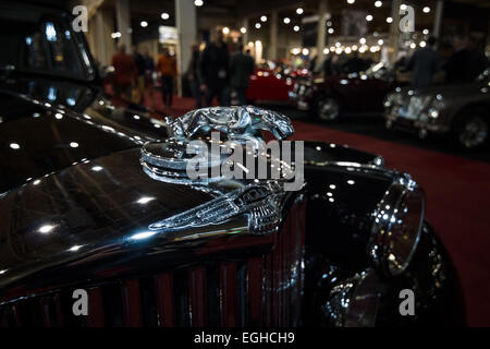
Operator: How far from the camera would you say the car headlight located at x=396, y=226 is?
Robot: 123.5 centimetres
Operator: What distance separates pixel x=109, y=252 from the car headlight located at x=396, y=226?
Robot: 64.5 centimetres
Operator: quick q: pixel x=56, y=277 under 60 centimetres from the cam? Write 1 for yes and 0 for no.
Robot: 0
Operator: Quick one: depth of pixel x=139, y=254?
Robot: 102.3 centimetres
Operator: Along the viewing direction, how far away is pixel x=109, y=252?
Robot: 101.4 centimetres
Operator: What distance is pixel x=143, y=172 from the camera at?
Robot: 111.5 centimetres
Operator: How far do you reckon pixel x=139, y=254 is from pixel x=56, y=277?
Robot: 15.8 centimetres
